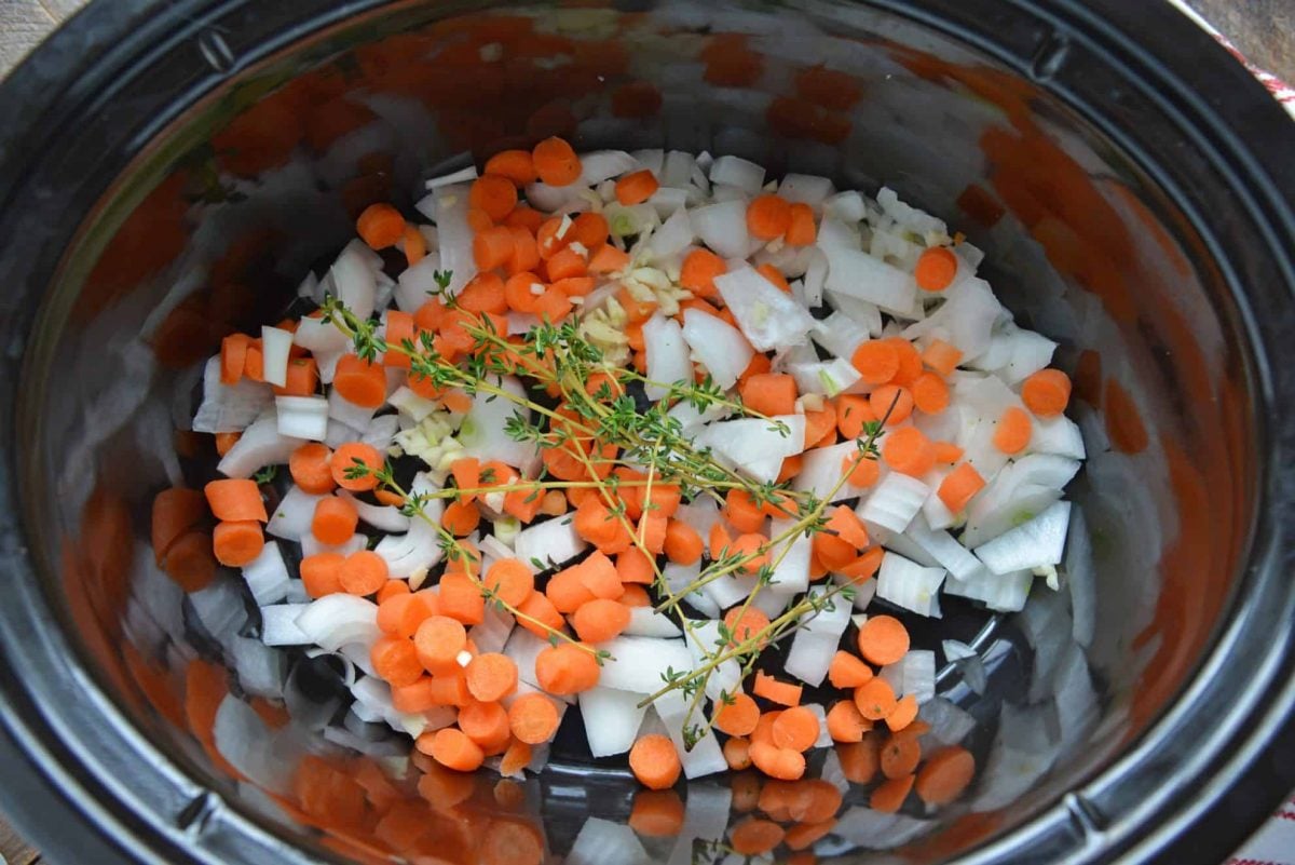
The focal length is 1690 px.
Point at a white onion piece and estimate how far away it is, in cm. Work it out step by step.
Position in the image: (454, 234)
Edges: (449, 184), (461, 291)
Span in the image = √((461 - 449)² + (291 - 184)²) = 108 px
Real span ≈ 2.8 cm
Distance from the camera = focal length · real span / span in the image = 1690 · 2.8 / 108 = 43.8 cm
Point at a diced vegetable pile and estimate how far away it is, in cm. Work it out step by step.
Position in the image: (640, 469)
Edges: (161, 495), (1074, 469)
Span in the image = √((1074 - 161)² + (495 - 469)²) = 913 px
Real span ≈ 23.2 cm
Distance from the camera = focal length · real span / span in the image = 1690 · 23.2 / 913 = 42.9 cm
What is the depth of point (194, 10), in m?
0.366
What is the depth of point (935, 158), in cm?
42.6
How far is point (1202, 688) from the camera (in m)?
0.359
